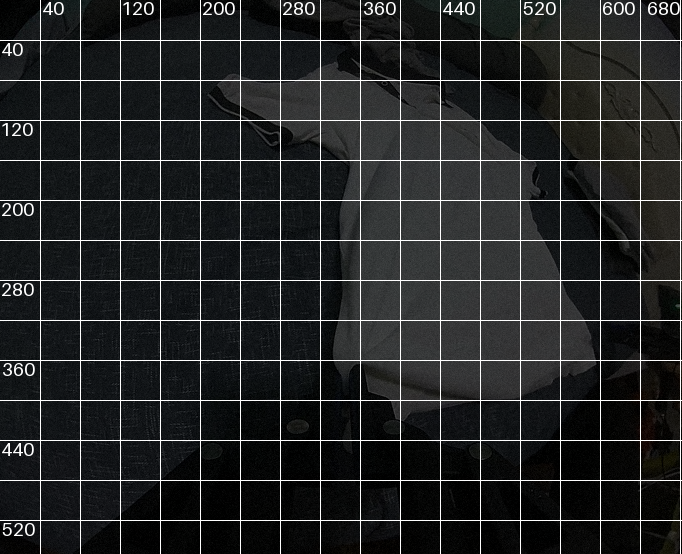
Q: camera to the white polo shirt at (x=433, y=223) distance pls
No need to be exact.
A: 293 mm
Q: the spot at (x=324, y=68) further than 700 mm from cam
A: no
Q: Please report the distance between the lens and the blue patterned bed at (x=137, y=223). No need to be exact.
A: 199 mm
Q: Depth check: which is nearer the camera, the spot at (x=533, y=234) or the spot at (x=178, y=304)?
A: the spot at (x=178, y=304)
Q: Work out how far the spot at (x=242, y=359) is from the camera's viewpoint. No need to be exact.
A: 187 mm
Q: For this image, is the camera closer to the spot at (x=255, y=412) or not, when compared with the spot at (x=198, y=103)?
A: yes
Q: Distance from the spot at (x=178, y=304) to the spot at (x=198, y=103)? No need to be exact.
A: 274 mm
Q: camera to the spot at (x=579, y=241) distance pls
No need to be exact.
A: 501 mm
